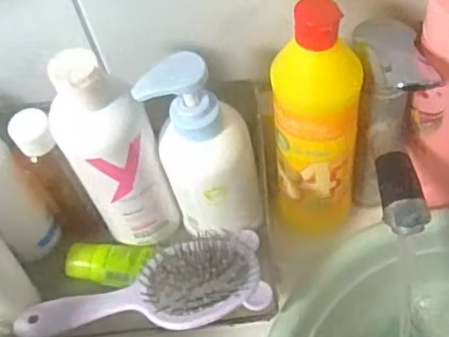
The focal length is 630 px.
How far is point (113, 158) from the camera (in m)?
0.42
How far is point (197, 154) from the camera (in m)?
0.42
